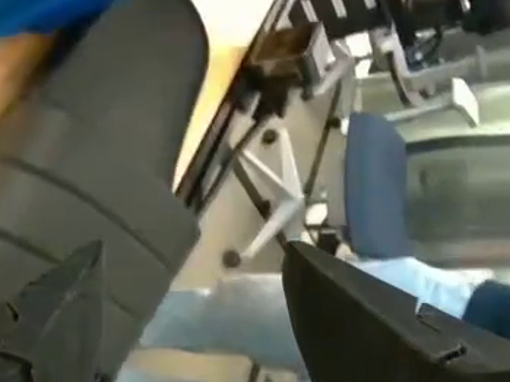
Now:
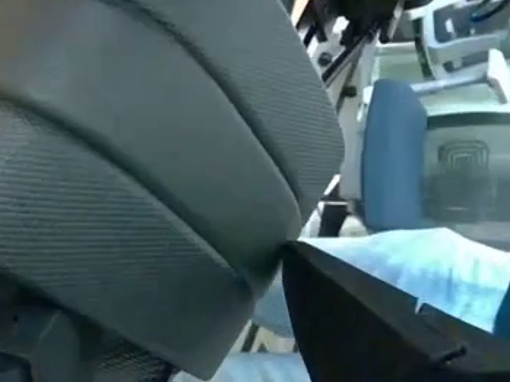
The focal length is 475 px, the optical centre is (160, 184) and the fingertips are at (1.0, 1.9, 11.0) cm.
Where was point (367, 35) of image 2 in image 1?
[269, 113]
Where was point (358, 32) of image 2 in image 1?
[261, 111]
